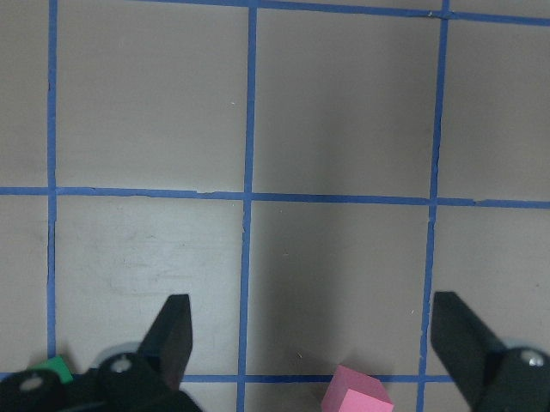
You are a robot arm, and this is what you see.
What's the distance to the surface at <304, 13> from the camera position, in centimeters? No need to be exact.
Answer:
49 centimeters, roughly.
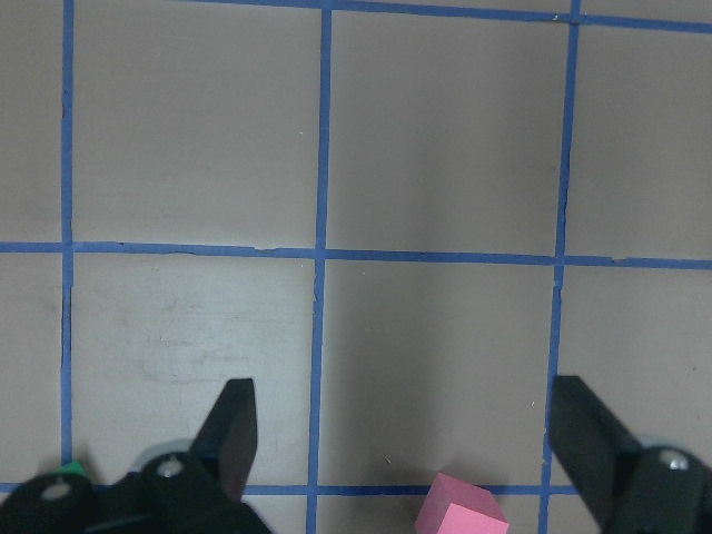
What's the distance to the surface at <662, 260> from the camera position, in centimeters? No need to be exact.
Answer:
53 centimeters, roughly.
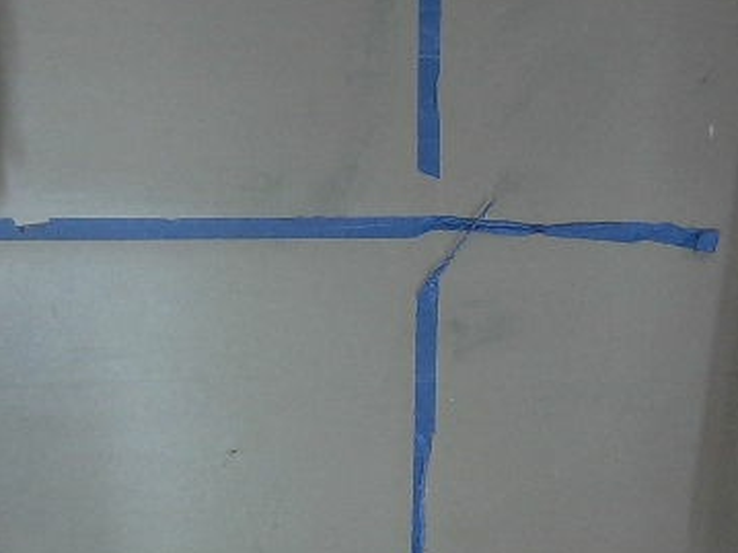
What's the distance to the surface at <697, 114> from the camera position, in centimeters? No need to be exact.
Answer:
43 centimeters, roughly.
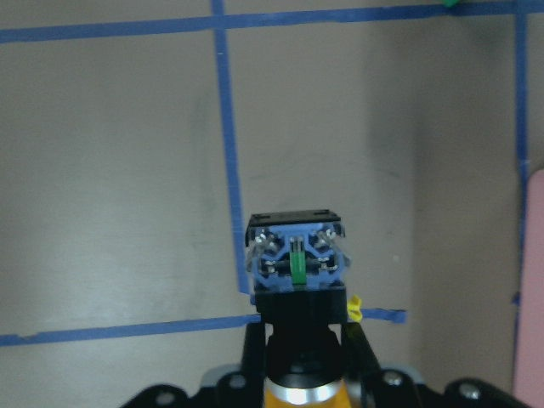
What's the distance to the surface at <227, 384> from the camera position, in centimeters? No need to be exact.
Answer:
11 centimeters, roughly.
